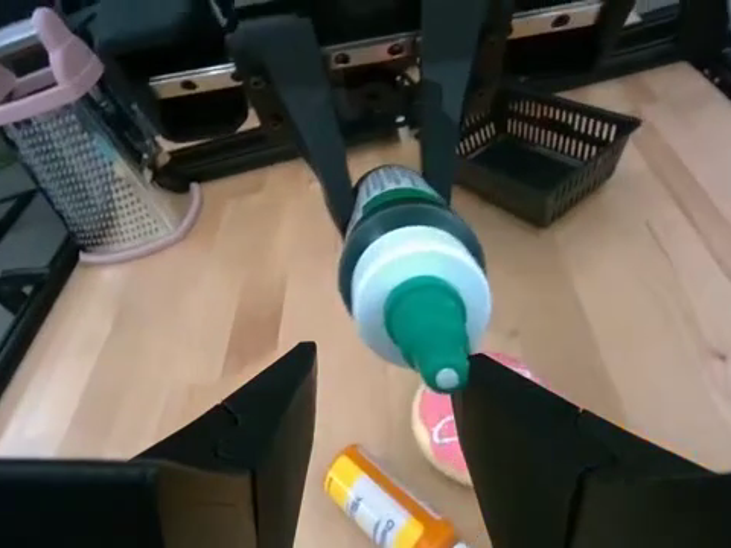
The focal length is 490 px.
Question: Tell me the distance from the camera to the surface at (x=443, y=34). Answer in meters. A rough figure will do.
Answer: 0.16 m

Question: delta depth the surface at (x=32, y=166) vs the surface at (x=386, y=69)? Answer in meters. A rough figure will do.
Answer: 0.30 m

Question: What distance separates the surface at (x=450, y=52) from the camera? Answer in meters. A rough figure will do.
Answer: 0.16 m

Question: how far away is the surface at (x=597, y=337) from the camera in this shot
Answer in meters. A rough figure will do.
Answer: 0.34 m

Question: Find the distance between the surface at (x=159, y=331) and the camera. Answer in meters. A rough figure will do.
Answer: 0.46 m

